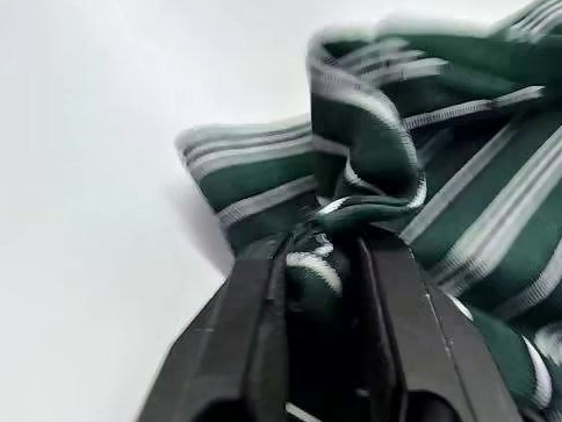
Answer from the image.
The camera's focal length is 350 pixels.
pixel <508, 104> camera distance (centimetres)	13
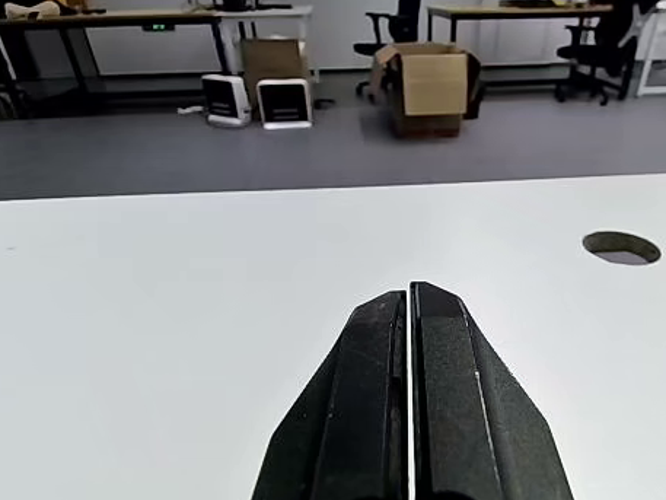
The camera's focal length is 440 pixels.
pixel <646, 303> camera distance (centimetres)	27
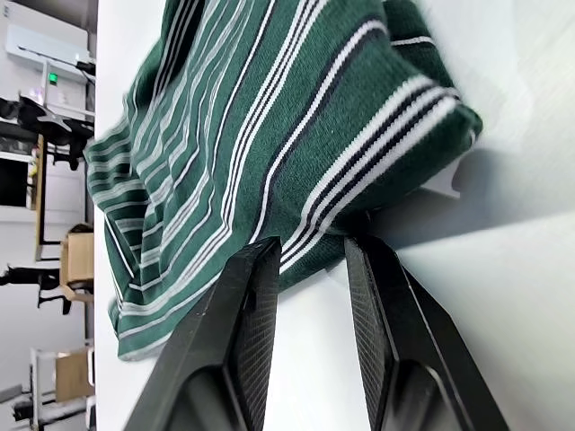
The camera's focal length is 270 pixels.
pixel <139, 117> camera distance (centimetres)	28
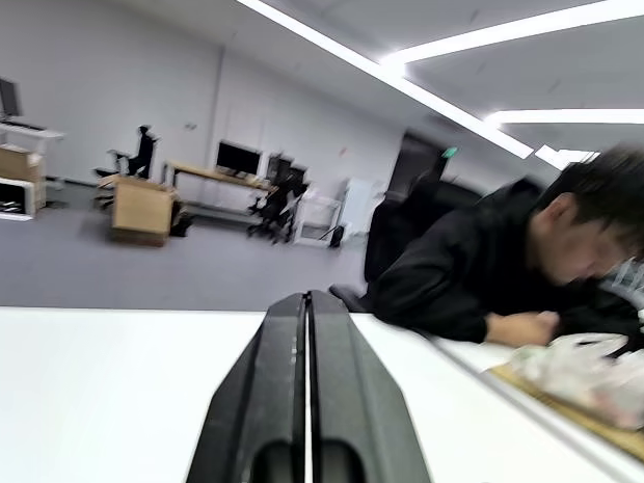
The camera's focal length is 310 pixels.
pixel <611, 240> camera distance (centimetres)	50
